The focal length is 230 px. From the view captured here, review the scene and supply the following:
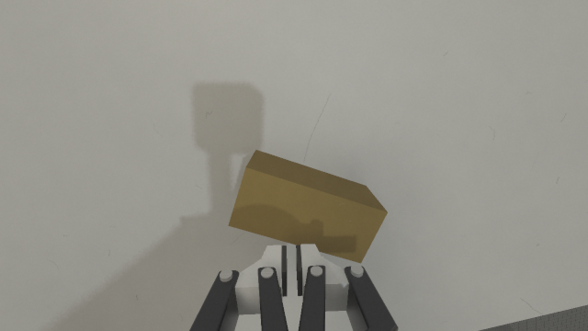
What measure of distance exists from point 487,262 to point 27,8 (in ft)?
1.194

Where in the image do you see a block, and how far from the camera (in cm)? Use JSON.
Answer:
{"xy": [307, 207], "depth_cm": 13.0}

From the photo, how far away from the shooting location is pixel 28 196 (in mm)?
167

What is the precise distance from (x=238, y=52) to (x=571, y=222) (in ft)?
0.925

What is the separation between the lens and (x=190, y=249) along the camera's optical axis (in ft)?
0.602

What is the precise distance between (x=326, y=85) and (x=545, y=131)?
156mm

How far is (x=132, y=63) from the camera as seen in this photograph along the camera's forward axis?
141 millimetres

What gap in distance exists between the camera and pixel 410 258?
0.190 meters

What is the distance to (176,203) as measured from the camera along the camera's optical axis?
17.1cm

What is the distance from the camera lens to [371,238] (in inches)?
5.40

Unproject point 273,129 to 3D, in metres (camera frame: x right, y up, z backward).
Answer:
(-0.014, 0.025, -0.155)

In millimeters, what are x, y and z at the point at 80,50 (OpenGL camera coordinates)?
(-129, 70, -139)

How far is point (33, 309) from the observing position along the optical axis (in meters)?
0.199

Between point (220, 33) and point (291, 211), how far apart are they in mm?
114

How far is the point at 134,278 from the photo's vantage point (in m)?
0.191

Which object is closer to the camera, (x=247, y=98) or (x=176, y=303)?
(x=247, y=98)

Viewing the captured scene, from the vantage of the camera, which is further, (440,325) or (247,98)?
(440,325)
